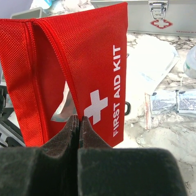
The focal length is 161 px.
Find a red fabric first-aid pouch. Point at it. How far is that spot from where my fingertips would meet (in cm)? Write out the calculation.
Where the fingertips would meet: at (80, 120), depth ~ 14.9 cm
Red fabric first-aid pouch: at (89, 61), depth ~ 13.1 cm
Forward = object depth - fingertip depth = 13.1 - 14.9 = -1.8 cm
Right of the fingertips ~ 0.8 cm
Down from the fingertips ~ -5.0 cm
Total distance = sqrt(forward**2 + right**2 + down**2) = sqrt((-1.8)**2 + 0.8**2 + (-5.0)**2) = 5.4 cm
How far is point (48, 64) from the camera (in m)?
0.140
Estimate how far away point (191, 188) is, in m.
0.297
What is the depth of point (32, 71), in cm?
13.4
